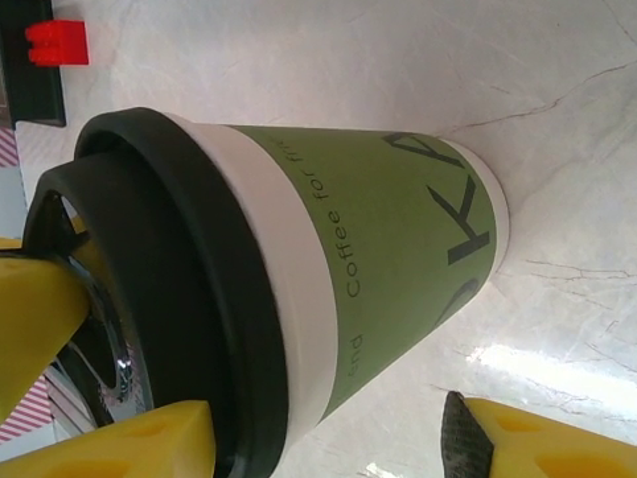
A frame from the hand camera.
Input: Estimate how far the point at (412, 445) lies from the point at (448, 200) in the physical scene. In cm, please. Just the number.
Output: 13.4
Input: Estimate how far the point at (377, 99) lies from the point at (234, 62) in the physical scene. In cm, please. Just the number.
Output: 9.7
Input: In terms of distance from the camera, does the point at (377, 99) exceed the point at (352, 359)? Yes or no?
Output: yes
